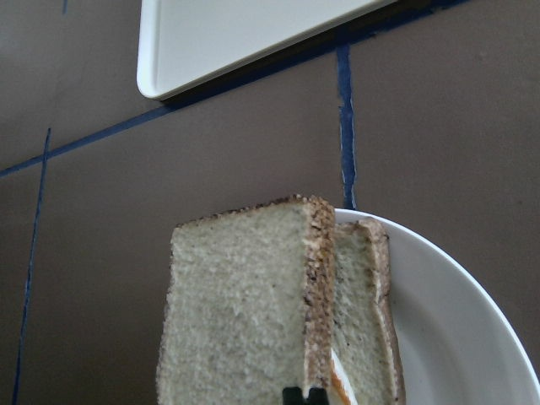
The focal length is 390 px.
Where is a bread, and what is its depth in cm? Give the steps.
Location: (248, 324)
Opposite edges: (167, 300), (332, 300)
Span in the image = 332 - 167 = 165 px
Physical span: about 6.9 cm
Distance from the camera = focal length * physical span / span in the image = 390 * 6.9 / 165 = 16.3 cm
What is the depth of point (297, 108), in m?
0.28
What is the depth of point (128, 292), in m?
0.34
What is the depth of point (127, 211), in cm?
36.8
